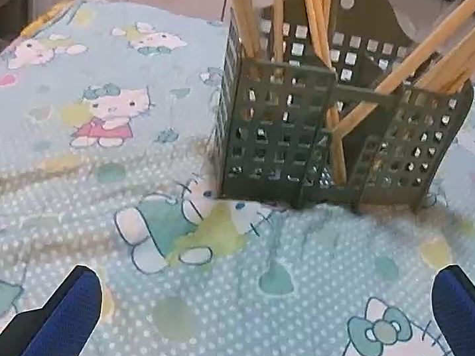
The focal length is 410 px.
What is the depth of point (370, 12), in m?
0.301
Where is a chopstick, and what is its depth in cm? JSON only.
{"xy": [454, 20], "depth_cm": 22.9}
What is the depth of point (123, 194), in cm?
26.5
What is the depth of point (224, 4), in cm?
161.6
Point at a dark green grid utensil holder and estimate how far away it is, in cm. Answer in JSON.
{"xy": [270, 137], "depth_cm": 26.9}
